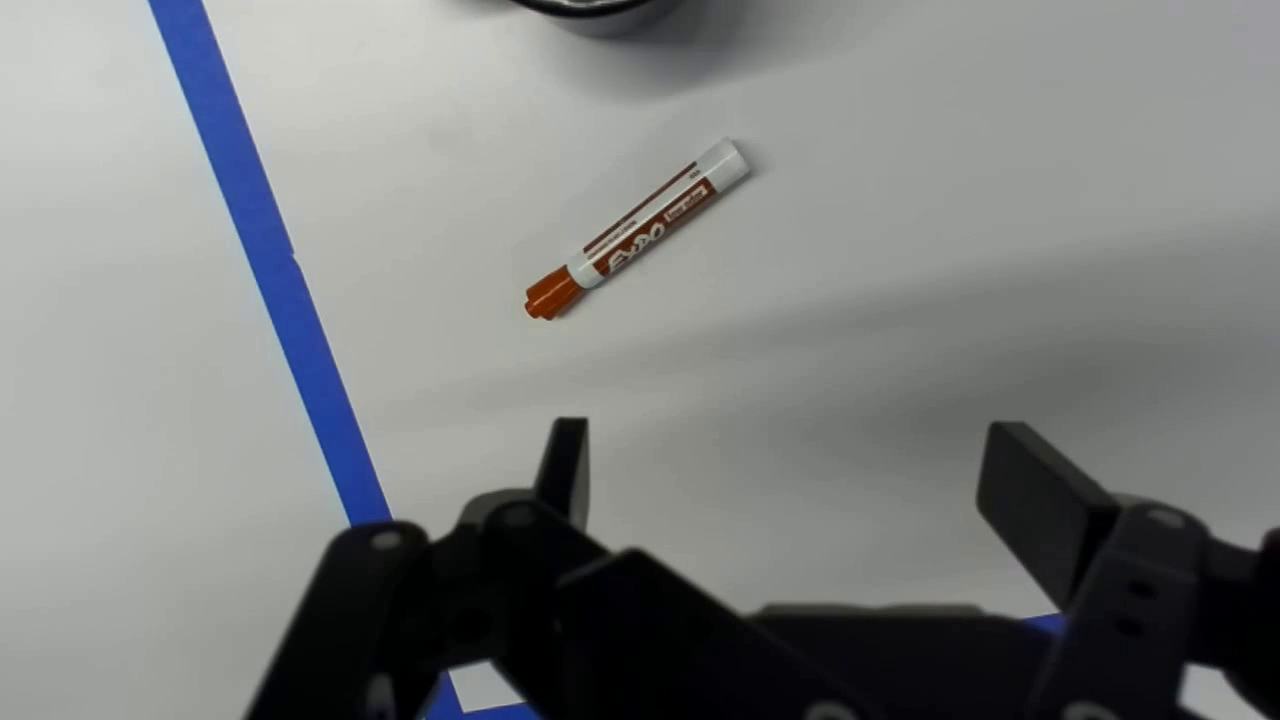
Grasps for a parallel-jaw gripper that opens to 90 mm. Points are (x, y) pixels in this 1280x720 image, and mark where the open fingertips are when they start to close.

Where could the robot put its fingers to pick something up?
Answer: [[605, 199], [655, 266]]

